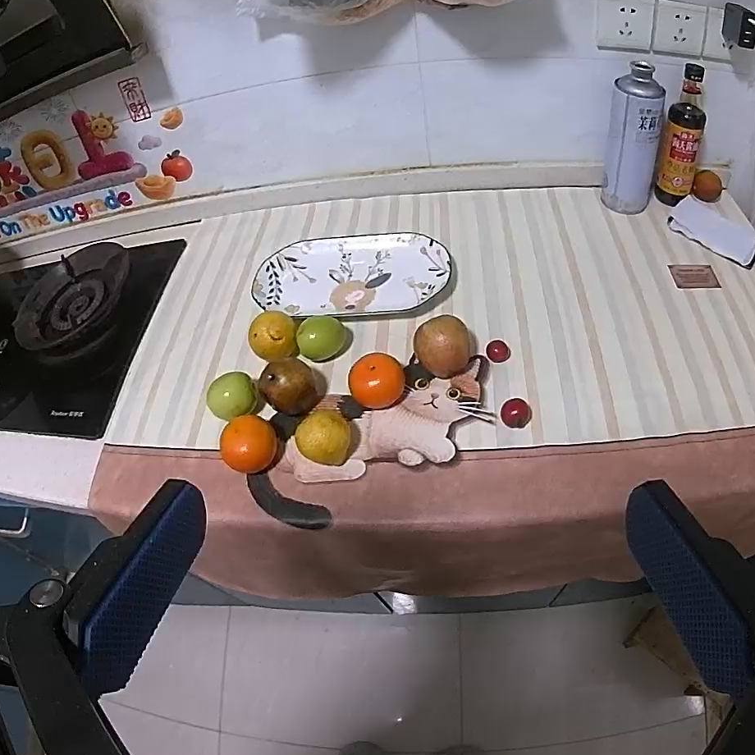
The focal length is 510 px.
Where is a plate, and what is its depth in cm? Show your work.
Position in the image: (384, 272)
Edges: (253, 283), (452, 269)
Apparent size = √((452 - 253)² + (283 - 269)²) = 199 px
Physical size ≈ 28.3 cm
Distance from the camera = focal length × physical size / apparent size = 510 × 28.3 / 199 = 72.5 cm
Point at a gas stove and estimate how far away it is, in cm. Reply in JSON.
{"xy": [42, 349], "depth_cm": 64.4}
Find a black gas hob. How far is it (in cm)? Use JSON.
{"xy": [15, 390], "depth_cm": 64.4}
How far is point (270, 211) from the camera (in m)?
0.86
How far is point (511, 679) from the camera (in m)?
0.98
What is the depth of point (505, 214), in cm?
78.4
